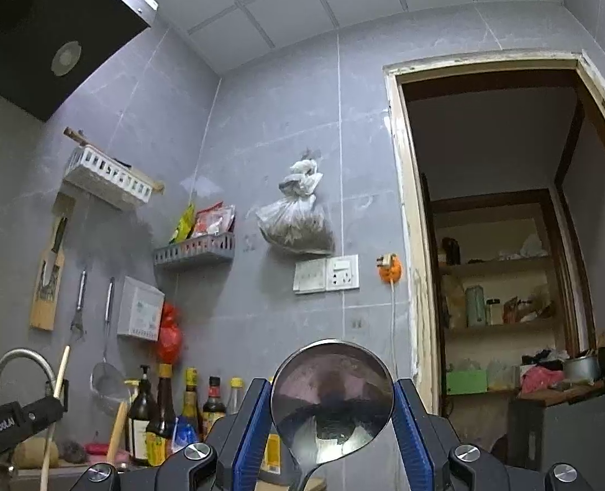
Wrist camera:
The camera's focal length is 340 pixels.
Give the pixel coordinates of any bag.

(298,223)

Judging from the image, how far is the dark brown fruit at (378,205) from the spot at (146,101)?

No dark brown fruit in view, so I can't say.

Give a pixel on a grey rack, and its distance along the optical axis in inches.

(194,251), 36.9 inches

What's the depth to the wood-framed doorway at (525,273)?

about 70.4 inches

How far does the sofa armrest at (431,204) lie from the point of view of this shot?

I can't spot any sofa armrest.

